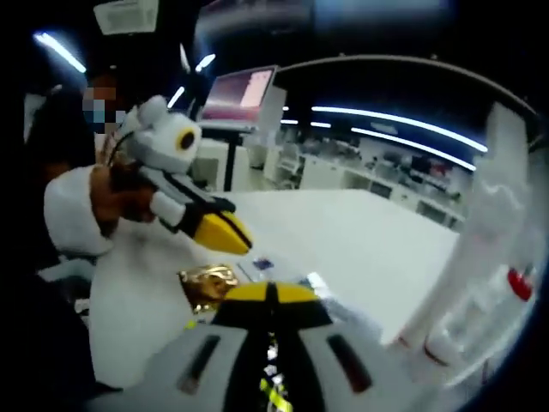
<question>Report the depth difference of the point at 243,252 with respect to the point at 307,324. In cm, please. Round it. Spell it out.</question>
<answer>ten centimetres</answer>
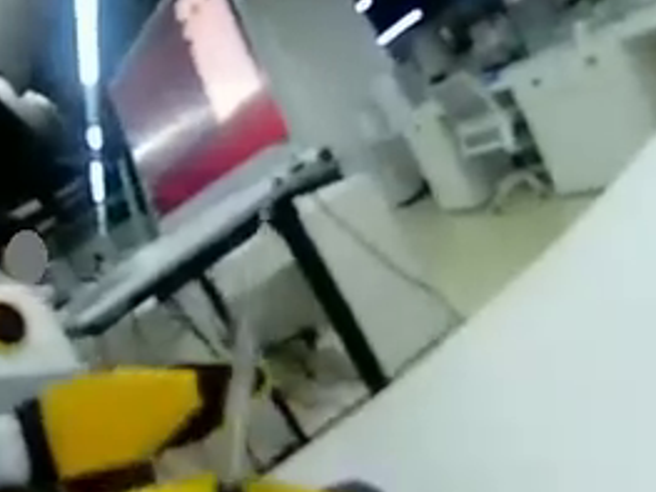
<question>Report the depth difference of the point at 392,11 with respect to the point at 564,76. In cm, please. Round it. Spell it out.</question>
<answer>two hundred fifty-three centimetres</answer>
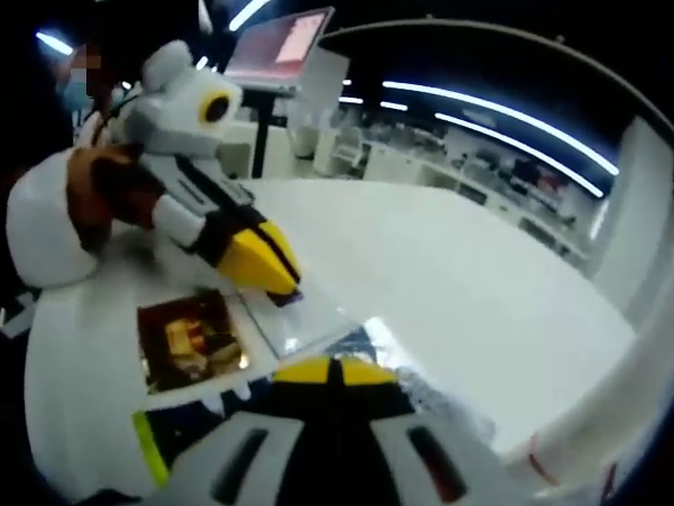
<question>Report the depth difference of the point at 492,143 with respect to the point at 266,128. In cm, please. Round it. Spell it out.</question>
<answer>two hundred ninety-three centimetres</answer>
